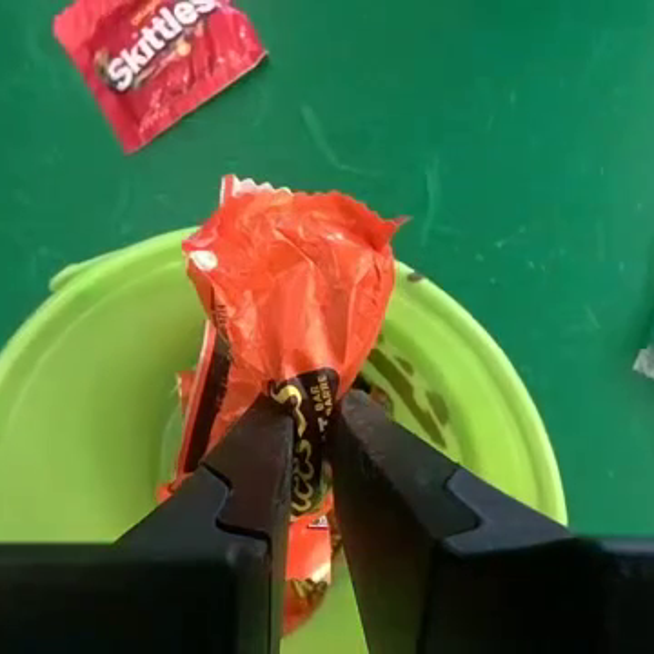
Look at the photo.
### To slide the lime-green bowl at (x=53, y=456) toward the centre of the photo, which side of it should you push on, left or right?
left

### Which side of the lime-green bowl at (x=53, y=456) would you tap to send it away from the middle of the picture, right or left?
right

